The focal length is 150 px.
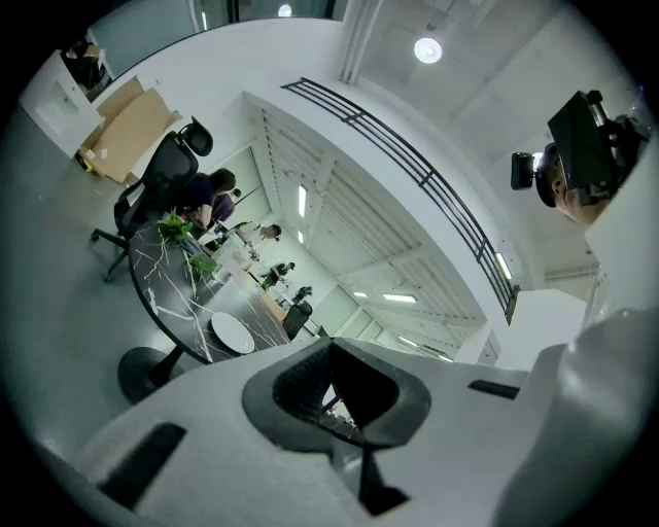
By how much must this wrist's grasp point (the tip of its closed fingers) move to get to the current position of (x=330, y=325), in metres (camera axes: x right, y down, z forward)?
(-0.024, 2.121, 5.031)

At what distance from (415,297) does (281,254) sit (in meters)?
4.325

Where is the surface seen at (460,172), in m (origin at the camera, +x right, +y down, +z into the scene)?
(2.439, -1.700, 2.161)

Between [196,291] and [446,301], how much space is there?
3.513 metres

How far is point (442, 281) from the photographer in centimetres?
233.0

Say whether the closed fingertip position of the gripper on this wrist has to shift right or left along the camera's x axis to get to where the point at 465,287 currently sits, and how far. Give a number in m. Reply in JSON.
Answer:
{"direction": "right", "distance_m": 1.822}

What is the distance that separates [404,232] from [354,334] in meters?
4.238

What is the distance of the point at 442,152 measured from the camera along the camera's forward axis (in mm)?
2174

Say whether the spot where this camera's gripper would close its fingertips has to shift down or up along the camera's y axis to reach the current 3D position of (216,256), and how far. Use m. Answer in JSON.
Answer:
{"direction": "up", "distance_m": 0.081}

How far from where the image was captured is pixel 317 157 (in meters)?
2.380

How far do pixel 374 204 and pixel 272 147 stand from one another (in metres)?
2.838

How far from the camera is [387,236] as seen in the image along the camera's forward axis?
8.554 ft

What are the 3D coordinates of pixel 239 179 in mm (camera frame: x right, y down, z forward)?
(-2416, -2216, 3500)

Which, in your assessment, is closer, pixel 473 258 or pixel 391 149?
pixel 473 258

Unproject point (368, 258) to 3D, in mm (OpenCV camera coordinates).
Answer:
(930, -99, 3778)

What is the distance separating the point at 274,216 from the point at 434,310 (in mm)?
5854

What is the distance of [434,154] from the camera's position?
215.9 cm

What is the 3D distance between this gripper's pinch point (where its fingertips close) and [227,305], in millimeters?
564

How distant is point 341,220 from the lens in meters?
3.393

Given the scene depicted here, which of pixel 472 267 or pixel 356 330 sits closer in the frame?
pixel 472 267

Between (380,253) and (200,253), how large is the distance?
3109 mm

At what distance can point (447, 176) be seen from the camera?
83.98 inches

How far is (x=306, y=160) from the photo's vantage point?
103.62 inches

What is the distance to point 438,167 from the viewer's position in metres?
2.134

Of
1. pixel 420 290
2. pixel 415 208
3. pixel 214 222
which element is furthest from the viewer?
pixel 420 290

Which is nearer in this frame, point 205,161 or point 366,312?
point 205,161

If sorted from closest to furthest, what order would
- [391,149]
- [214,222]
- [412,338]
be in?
[391,149]
[214,222]
[412,338]
